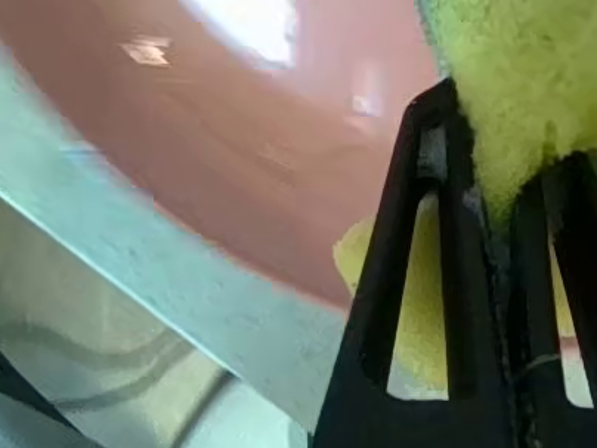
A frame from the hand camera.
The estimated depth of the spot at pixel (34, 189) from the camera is 394mm.
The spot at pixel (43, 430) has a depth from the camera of 471mm.
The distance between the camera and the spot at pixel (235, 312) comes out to 351mm.
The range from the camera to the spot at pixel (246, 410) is 1182mm.
